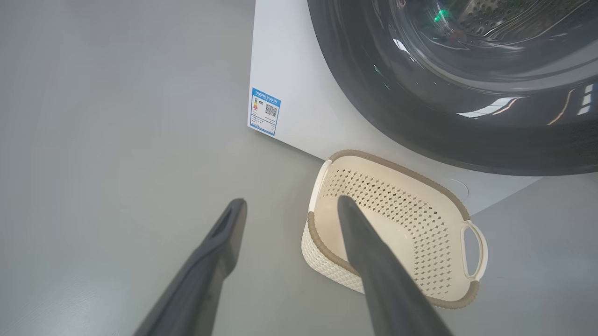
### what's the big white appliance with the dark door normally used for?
washing clothes

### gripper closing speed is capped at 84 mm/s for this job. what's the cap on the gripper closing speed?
the gripper closing speed is capped at 84 mm/s.

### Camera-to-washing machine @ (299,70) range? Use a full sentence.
The photo places the washing machine @ (299,70) at a depth of 39 centimetres.

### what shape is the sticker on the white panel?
rectangular

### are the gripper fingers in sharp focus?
no, the gripper fingers look blurry.

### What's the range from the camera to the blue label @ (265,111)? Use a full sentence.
Looking through the camera, the blue label @ (265,111) is about 49 centimetres away.

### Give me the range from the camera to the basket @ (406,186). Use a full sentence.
The photo places the basket @ (406,186) at a depth of 44 centimetres.

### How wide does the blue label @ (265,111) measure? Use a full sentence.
For the blue label @ (265,111), the width is 6 centimetres.

